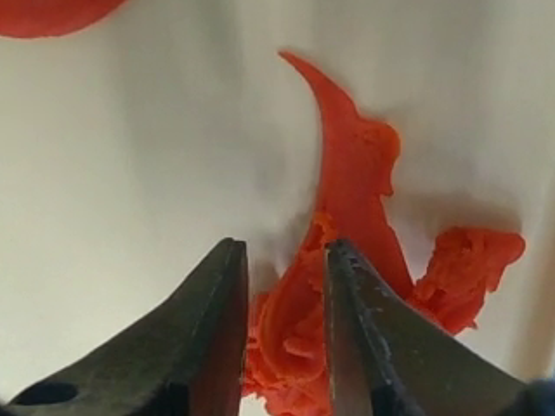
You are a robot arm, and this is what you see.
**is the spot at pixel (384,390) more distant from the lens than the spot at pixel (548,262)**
no

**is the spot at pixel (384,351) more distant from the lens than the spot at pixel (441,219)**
no

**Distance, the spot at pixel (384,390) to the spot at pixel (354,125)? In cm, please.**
Roughly 9.5 centimeters in a straight line.

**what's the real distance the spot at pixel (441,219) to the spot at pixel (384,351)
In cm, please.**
approx 9.3 centimeters

